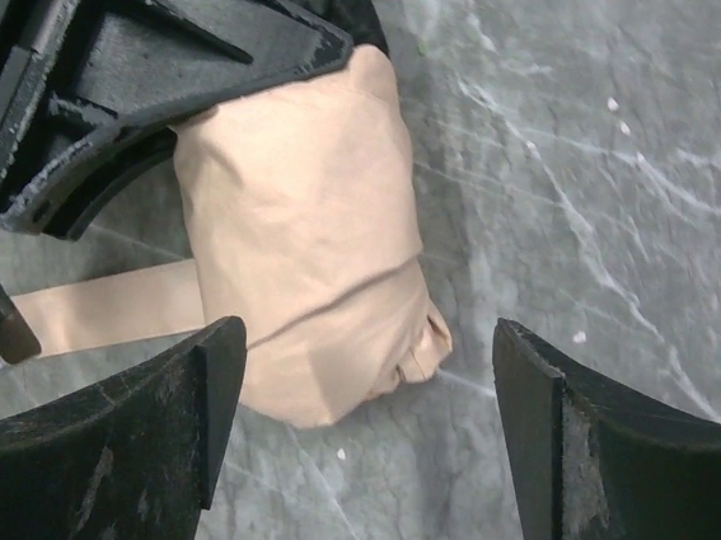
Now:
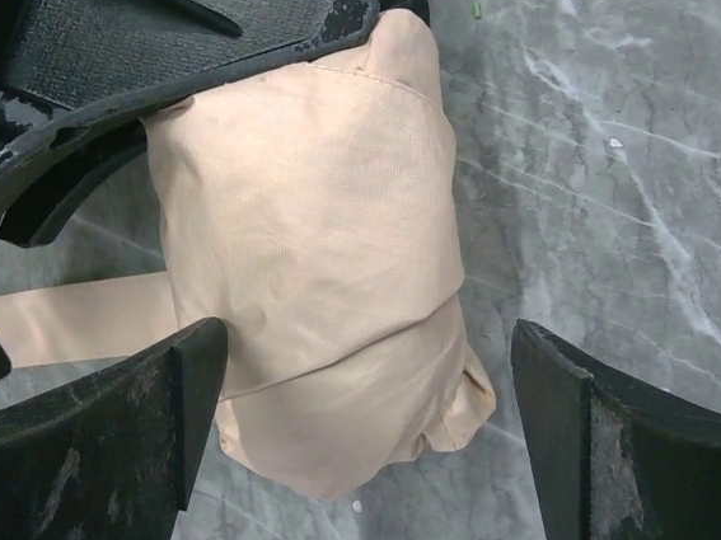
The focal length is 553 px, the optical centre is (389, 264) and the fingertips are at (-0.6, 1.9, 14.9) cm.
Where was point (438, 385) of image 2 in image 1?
[409, 326]
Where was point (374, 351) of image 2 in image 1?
[360, 296]
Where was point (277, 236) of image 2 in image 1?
[285, 207]
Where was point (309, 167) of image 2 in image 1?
[308, 155]
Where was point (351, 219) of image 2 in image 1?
[340, 193]
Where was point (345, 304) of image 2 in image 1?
[337, 256]
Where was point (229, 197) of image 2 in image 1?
[247, 179]
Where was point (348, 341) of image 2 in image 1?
[341, 286]
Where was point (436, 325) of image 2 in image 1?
[406, 277]
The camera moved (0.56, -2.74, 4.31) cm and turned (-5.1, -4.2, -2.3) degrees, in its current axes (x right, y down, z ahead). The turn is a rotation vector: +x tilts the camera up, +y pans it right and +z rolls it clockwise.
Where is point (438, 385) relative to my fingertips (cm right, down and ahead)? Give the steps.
In image 1: (409, 326)
Lens distortion: small
Without the rotation = (409, 326) rotated by (5.1, 4.2, 2.3) degrees = (448, 278)
Disparity in y = 278 - 385 = -107 px
Pixels from centre = 278 - 264 = 14 px
Depth = (focal length * move down - pixels from centre * move ahead) / disparity = (553 * (-2.74) - 14 * 4.31) / (-107) = (-1515.22 - 60.34) / (-107) = -1575.56 / (-107) = 14.7 cm
Right of the camera = (x - centre x) * depth / focal length = (438 - 389) * 14.7 / 553 = 1.3 cm
Down from the camera = (y - centre y) * depth / focal length = (385 - 264) * 14.7 / 553 = 3.2 cm
From the fingertips = (right, down, depth) - fingertips = (1.3, 3.2, 14.7) - (-0.6, 1.9, 14.9) = (1.9, 1.3, -0.2) cm
Between the fingers? yes
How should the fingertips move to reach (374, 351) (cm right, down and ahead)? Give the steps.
In image 1: (360, 296)
Lens distortion: small
Without the rotation = (360, 296) rotated by (5.1, 4.2, 2.3) degrees = (400, 246)
Disparity in y = 246 - 351 = -105 px
Pixels from centre = 246 - 264 = -18 px
Depth = (focal length * move down - pixels from centre * move ahead) / disparity = (553 * (-2.74) - (-18) * 4.31) / (-105) = (-1515.22 - (-77.58)) / (-105) = -1437.64 / (-105) = 13.7 cm
Right of the camera = (x - centre x) * depth / focal length = (374 - 389) * 13.7 / 553 = -0.4 cm
Down from the camera = (y - centre y) * depth / focal length = (351 - 264) * 13.7 / 553 = 2.2 cm
From the fingertips = (right, down, depth) - fingertips = (-0.4, 2.2, 13.7) - (-0.6, 1.9, 14.9) = (0.2, 0.3, -1.2) cm
Between the fingers? yes
